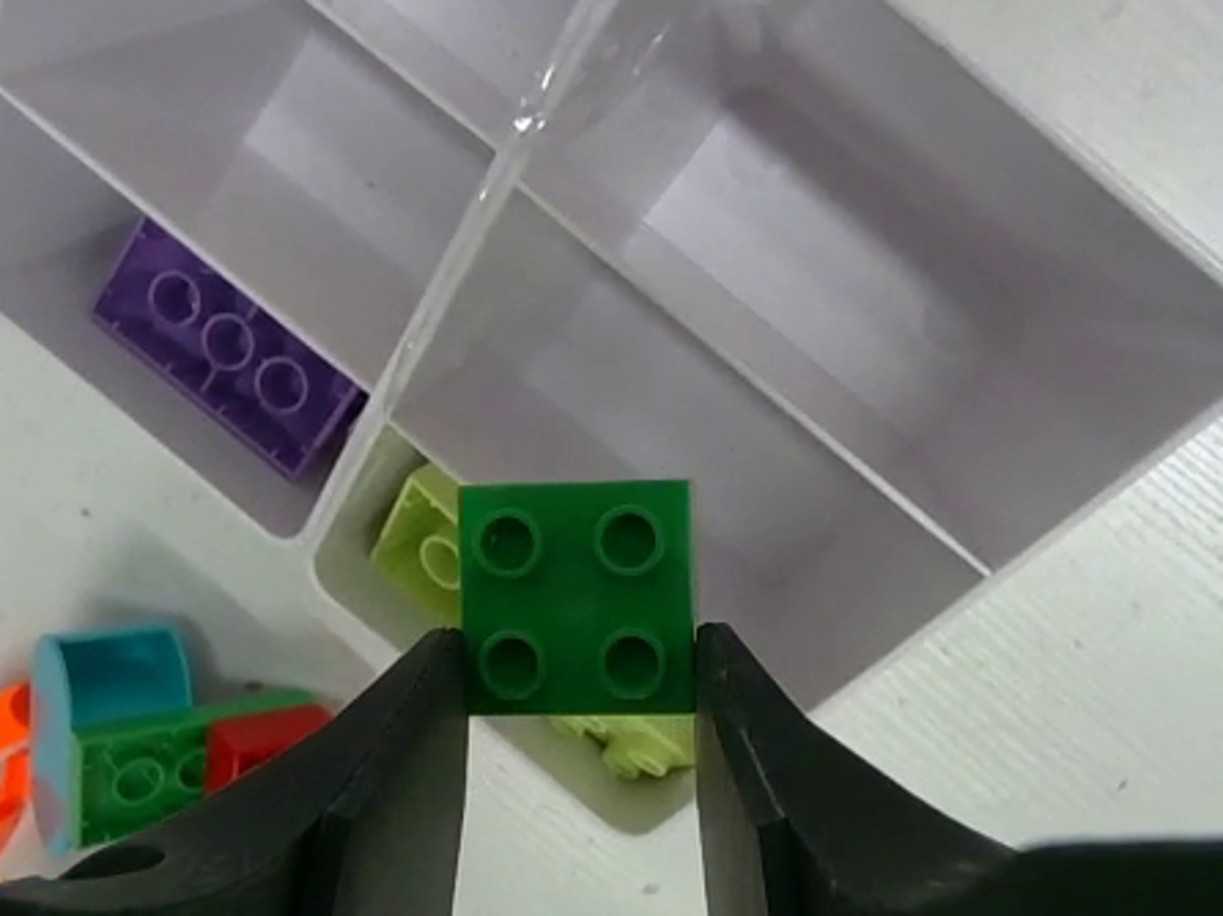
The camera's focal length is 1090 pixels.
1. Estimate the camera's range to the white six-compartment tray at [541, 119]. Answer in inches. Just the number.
6.0
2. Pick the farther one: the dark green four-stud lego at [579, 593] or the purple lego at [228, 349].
purple lego
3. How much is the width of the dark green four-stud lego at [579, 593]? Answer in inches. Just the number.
1.2
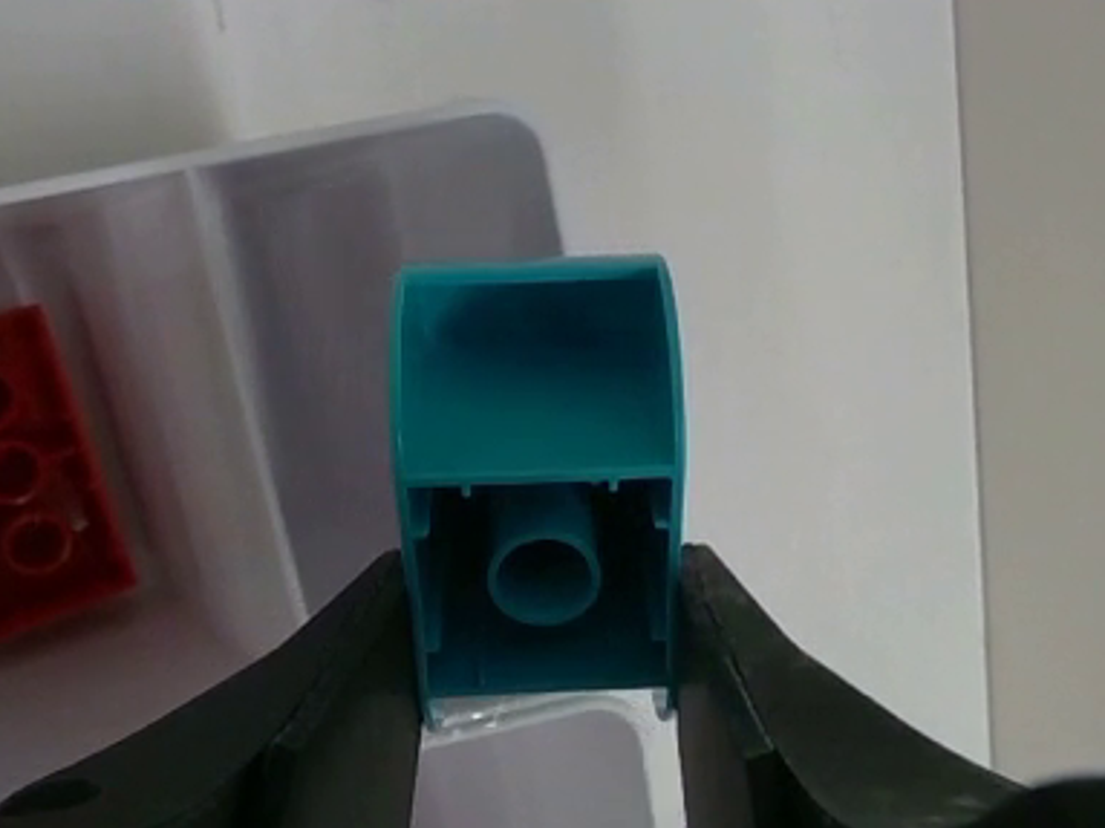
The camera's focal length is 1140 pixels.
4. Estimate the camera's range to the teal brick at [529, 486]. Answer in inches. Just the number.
5.1
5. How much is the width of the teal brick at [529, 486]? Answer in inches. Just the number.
1.2
